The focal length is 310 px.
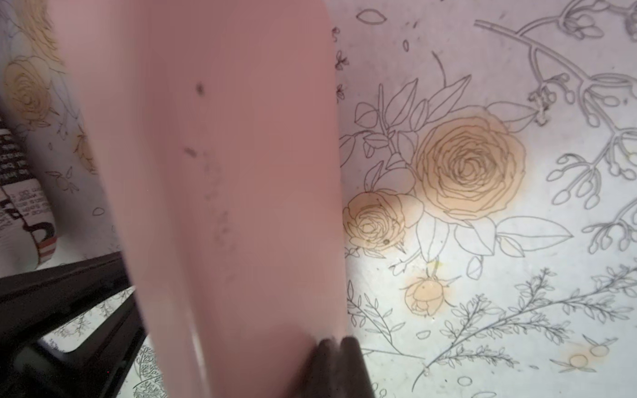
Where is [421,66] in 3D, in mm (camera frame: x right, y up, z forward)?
(37, 44, 106)

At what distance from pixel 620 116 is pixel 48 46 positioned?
231 millimetres

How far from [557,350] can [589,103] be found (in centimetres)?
9.7

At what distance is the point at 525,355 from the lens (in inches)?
5.22

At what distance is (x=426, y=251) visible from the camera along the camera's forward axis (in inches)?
5.08

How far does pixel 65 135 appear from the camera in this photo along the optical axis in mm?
156

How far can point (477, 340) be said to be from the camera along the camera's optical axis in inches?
5.37

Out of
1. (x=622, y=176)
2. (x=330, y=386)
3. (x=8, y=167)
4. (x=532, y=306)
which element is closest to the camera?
(x=330, y=386)

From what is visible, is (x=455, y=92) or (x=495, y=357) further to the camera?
(x=495, y=357)

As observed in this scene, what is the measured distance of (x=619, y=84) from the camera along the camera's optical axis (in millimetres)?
93

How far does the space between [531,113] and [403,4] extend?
5.7cm

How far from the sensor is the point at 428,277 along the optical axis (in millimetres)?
133

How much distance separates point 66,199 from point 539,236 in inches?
8.83

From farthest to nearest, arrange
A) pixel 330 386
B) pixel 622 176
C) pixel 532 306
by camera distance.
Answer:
pixel 532 306 → pixel 622 176 → pixel 330 386

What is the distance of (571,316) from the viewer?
0.398 feet

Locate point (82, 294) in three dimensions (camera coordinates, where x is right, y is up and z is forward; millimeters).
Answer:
(-99, -37, 137)

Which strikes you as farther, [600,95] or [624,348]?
[624,348]

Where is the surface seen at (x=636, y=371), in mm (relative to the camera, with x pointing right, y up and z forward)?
(133, -67, 122)

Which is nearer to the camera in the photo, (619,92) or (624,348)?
(619,92)

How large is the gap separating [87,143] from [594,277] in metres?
0.231

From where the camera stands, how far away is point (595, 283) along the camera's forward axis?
4.51 inches

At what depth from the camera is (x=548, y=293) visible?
12.1 centimetres

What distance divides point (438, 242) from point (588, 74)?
0.075m
